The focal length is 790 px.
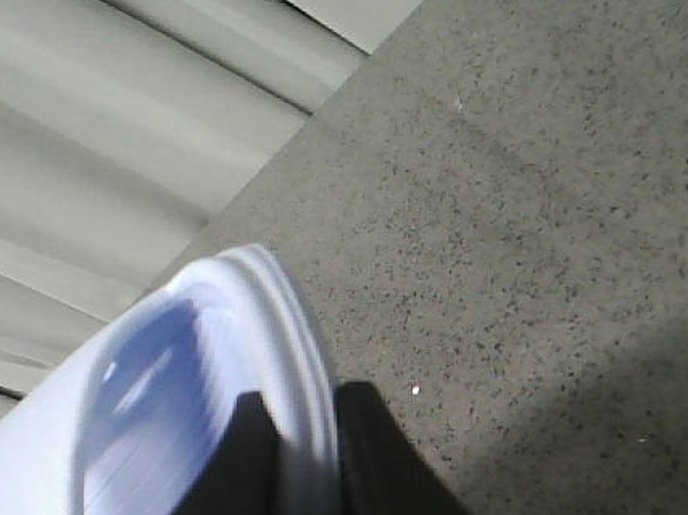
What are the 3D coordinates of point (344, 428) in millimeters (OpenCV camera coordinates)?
(0, 21, 99)

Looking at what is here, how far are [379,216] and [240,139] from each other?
222 mm

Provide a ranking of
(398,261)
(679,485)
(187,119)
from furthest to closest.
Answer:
1. (187,119)
2. (398,261)
3. (679,485)

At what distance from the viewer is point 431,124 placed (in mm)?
466

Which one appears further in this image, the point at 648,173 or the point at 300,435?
the point at 648,173

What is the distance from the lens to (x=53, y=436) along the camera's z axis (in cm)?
16.3

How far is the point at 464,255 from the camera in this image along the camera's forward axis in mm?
384

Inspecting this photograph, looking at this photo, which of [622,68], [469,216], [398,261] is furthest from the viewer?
[398,261]

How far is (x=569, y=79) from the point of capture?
0.376 meters

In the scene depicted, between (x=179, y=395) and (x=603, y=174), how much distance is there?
22.8 cm

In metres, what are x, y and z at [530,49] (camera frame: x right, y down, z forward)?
(0.097, -0.109, 0.415)

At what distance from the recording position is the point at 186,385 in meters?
0.161

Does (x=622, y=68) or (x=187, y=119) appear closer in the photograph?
(x=622, y=68)

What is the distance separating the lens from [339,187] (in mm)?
533

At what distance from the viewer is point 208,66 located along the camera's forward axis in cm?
60.8

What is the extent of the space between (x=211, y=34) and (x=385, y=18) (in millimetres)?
131

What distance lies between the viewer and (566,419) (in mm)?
292

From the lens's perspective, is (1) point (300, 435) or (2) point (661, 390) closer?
(1) point (300, 435)

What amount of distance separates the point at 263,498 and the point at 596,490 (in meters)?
0.213

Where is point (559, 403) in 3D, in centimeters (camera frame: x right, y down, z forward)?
(7.9, 5.3, 29.7)

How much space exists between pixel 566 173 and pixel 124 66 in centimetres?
38.1

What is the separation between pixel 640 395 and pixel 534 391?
48 millimetres

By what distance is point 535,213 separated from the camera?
0.354 m
